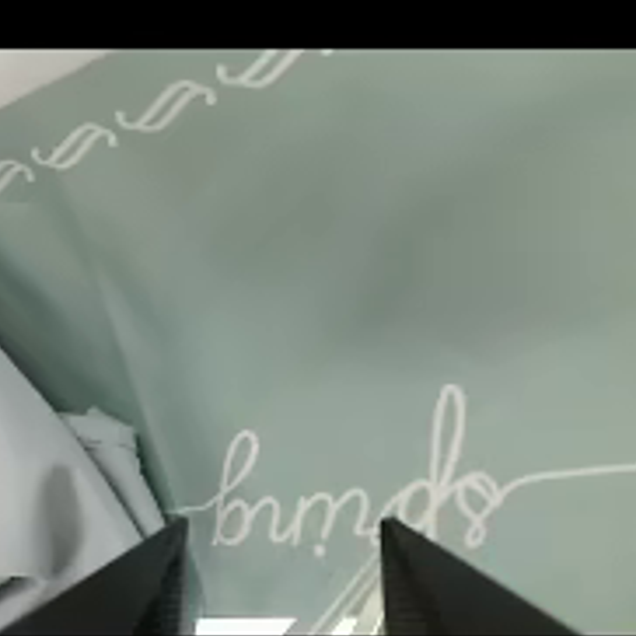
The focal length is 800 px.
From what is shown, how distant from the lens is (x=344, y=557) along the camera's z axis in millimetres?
238

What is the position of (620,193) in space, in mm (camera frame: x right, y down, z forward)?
(66, -27, 183)

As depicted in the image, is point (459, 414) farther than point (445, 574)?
Yes

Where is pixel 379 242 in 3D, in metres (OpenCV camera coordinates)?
(0.016, -0.019, 0.213)

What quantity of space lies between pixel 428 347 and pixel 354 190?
0.046m

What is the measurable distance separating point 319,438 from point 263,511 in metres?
0.034

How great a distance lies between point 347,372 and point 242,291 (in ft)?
0.128

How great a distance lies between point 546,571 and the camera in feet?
0.693

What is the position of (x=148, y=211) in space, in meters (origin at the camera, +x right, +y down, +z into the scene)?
(-0.051, -0.032, 0.241)

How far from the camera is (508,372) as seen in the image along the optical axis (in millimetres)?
207

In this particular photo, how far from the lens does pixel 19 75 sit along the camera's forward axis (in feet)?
0.818

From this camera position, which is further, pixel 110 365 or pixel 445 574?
pixel 110 365

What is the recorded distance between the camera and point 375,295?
0.217 meters

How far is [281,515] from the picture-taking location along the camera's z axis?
0.246 metres

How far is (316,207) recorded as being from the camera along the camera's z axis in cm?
21.7

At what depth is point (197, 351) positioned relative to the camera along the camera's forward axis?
247 millimetres

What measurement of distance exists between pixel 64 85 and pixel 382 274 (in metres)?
0.113

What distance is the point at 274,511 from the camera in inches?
9.72

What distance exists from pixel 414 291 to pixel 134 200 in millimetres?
90
